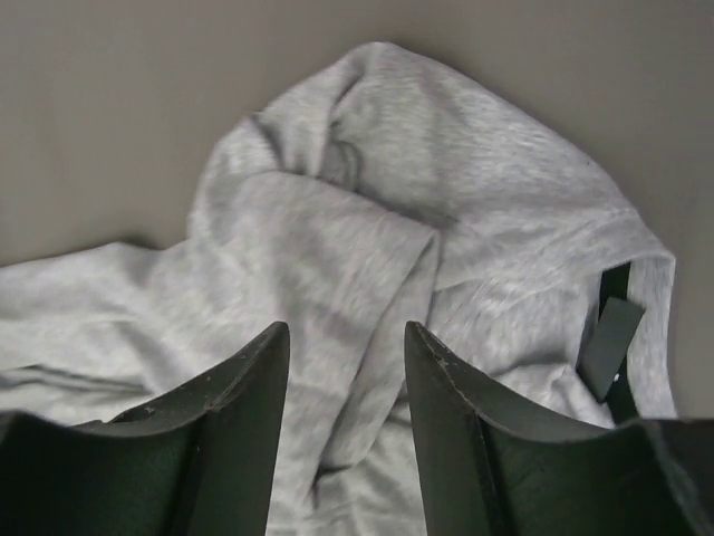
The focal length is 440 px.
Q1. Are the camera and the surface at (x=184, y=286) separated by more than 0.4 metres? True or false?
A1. False

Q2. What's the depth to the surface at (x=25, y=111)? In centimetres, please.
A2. Around 29.3 centimetres

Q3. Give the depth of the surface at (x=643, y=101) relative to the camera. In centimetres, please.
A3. Around 18.5 centimetres

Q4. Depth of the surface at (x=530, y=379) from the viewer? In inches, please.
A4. Around 8.5 inches

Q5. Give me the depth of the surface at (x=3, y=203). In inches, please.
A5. Around 12.5 inches

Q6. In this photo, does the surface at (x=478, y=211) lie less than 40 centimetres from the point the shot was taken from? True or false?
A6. True

